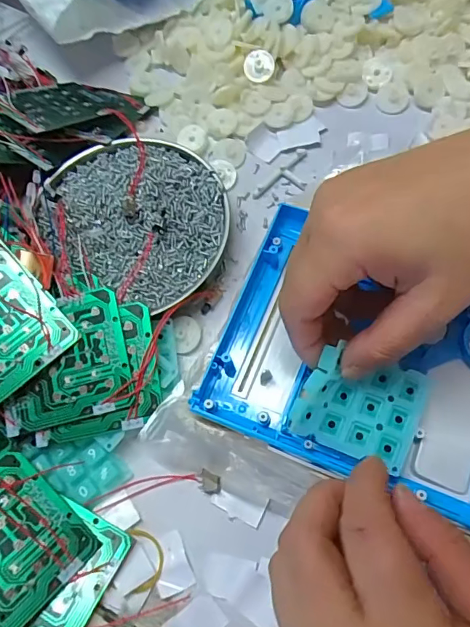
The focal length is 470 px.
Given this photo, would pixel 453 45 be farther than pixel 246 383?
Yes

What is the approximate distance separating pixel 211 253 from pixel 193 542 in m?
0.170

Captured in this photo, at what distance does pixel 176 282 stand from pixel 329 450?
0.138 m

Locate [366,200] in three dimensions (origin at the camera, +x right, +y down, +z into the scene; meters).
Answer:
(0.050, -0.043, 0.180)

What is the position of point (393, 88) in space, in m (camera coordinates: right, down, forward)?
(0.118, -0.167, 0.350)

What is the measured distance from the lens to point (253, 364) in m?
0.258

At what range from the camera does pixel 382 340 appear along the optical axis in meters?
0.200

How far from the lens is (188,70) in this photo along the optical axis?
14.70 inches

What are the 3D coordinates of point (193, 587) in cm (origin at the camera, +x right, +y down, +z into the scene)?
(-2.2, 14.4, 24.7)

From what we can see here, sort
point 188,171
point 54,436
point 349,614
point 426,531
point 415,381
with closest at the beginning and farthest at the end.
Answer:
1. point 349,614
2. point 426,531
3. point 415,381
4. point 54,436
5. point 188,171

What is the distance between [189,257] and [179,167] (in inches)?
2.54

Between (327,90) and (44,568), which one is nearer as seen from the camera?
(44,568)

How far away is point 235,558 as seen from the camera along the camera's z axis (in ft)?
0.824

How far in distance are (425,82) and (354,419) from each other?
0.869 feet

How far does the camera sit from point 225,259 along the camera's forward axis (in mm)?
317

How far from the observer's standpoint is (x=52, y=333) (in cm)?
27.1

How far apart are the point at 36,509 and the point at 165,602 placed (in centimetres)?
8.3

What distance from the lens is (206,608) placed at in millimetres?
243

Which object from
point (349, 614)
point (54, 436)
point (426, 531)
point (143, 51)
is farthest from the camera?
point (143, 51)

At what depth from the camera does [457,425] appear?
241 mm

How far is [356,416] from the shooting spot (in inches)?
9.05

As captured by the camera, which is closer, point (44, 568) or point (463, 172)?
point (463, 172)

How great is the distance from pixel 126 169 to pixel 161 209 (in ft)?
0.133
